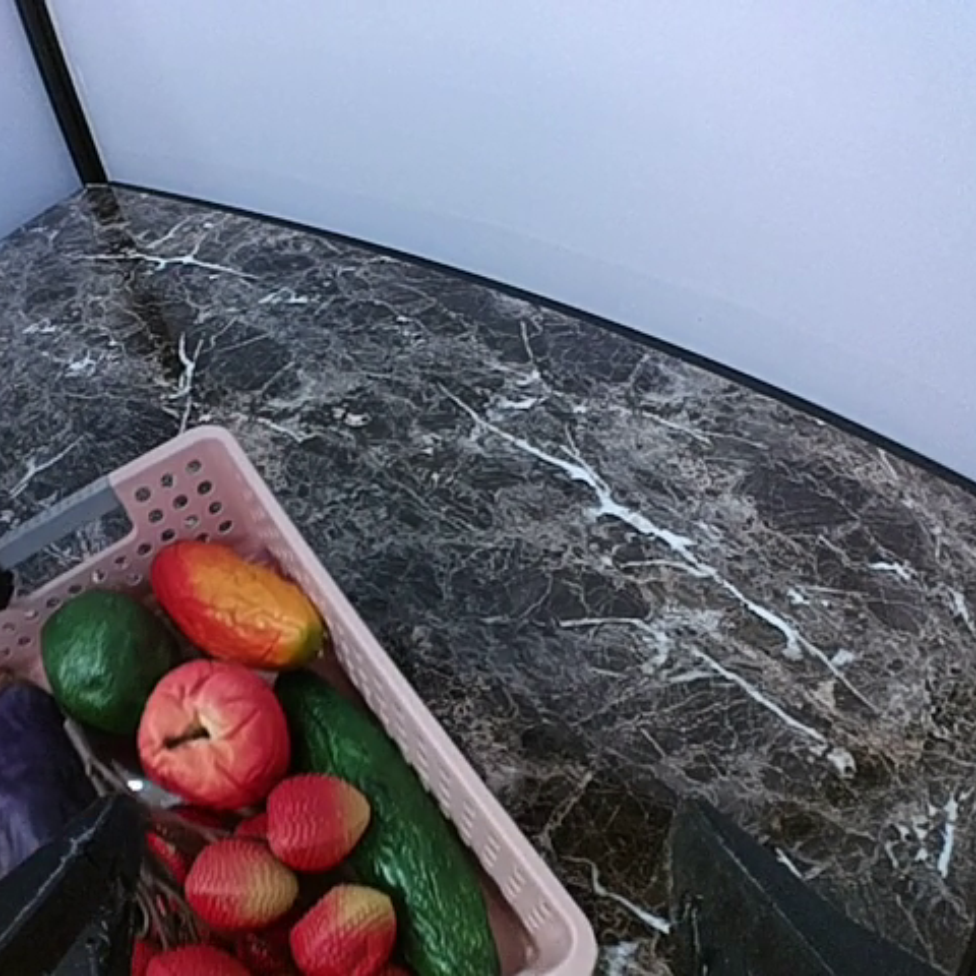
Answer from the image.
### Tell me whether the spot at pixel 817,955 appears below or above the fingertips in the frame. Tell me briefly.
The spot at pixel 817,955 appears below the fingertips in the frame.

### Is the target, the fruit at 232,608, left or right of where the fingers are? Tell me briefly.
It's left for the fruit at 232,608.

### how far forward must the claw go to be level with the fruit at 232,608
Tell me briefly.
About 7.2 inches, forward only.

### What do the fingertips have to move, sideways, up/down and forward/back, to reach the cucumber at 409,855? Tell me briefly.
Looks like 0.1 inches right, 5.2 inches down and 3.5 inches forward.

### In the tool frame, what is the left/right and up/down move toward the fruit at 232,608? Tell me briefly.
Move 3.0 inches left and 3.5 inches down.

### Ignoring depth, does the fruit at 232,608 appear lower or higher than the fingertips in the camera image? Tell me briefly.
The fruit at 232,608 is higher in the camera image.

